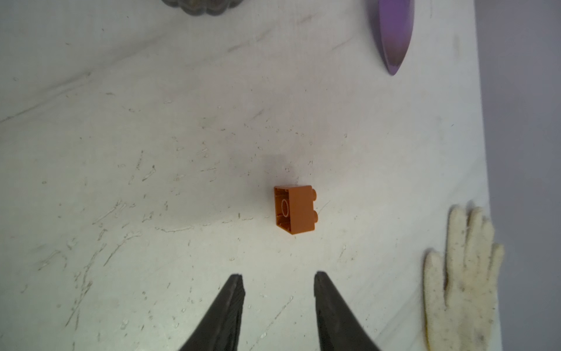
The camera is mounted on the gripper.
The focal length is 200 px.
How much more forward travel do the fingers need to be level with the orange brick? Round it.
around 5 cm
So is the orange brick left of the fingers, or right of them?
right
